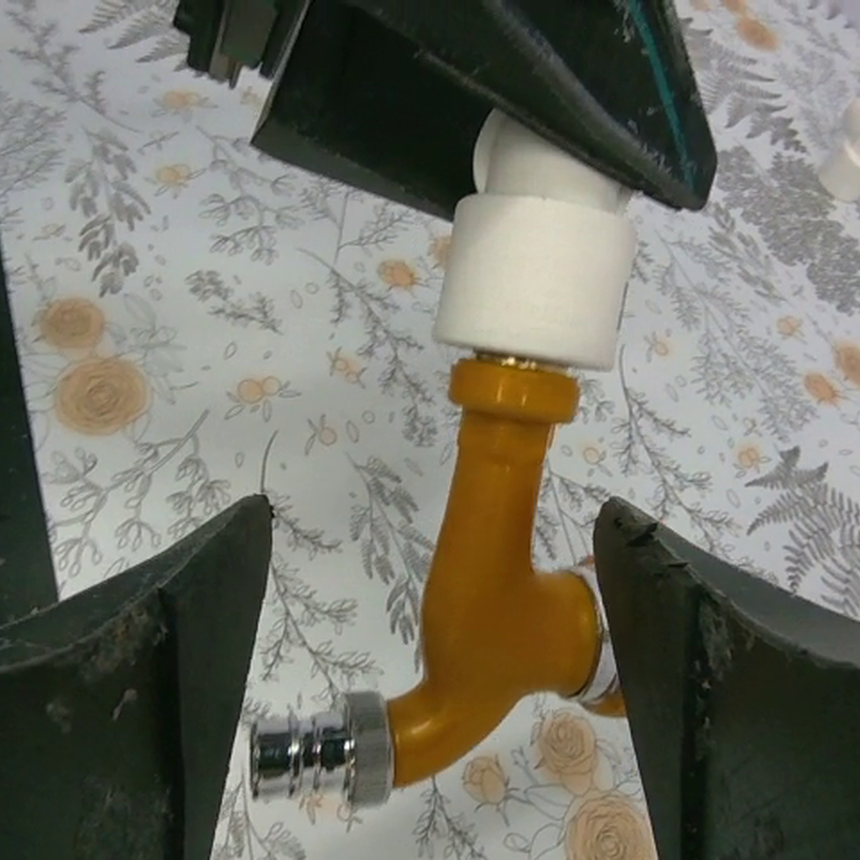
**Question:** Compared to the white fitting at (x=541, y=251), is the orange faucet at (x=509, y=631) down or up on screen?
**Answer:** down

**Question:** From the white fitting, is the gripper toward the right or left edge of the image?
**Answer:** left

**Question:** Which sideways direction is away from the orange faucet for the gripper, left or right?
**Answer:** left

